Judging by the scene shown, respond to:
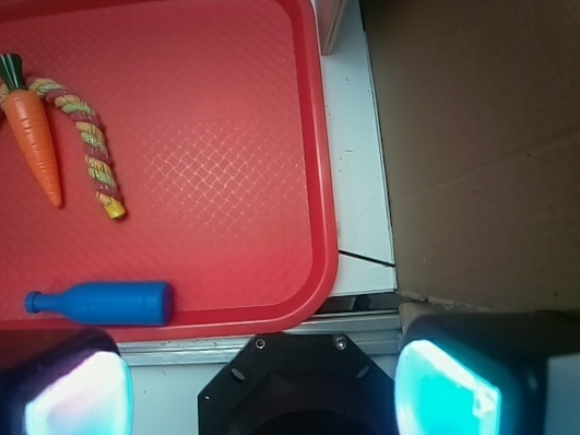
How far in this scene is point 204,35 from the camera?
29.5 centimetres

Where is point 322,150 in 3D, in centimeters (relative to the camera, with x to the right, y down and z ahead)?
(2.6, -5.2, 28.6)

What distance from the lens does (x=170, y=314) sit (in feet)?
0.854

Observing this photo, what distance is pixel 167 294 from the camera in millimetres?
251

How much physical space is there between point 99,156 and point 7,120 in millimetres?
94

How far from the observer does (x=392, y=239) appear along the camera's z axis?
0.972ft

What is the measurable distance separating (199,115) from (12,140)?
159mm

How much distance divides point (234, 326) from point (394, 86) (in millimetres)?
208

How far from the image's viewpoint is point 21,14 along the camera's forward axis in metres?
0.279

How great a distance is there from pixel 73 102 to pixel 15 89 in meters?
0.048

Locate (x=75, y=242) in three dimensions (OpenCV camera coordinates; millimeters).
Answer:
(-169, 19, 266)

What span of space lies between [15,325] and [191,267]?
14.7 cm

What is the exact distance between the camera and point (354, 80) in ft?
1.011

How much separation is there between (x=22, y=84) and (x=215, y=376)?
27.9cm

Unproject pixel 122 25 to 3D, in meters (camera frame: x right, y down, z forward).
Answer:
(-0.142, -0.165, 0.289)

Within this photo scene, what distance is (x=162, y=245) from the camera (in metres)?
0.273

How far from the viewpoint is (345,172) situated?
0.982ft

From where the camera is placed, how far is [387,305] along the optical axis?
0.293 meters
